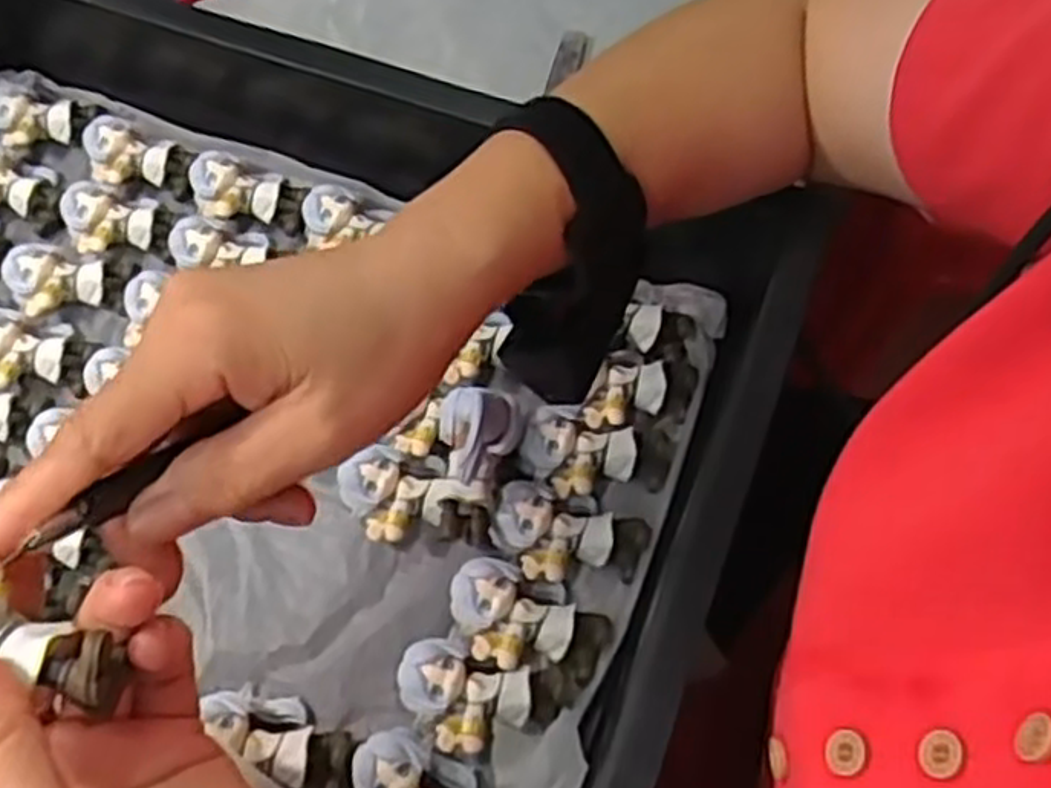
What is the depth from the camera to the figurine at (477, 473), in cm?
40.3
